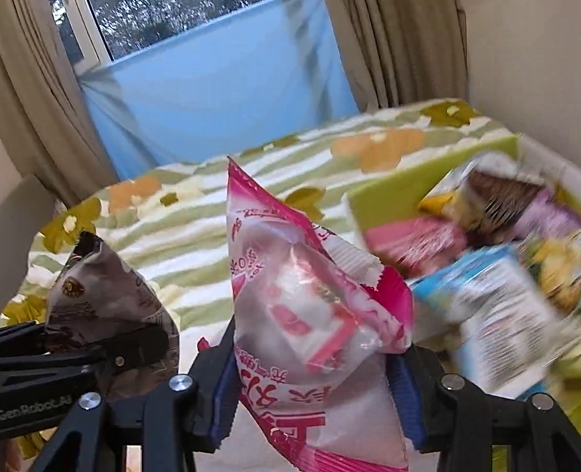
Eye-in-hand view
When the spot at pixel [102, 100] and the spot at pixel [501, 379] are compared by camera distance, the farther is the spot at pixel [102, 100].
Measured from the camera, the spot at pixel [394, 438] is 9.1cm away.
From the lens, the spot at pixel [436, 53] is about 104.2cm away.
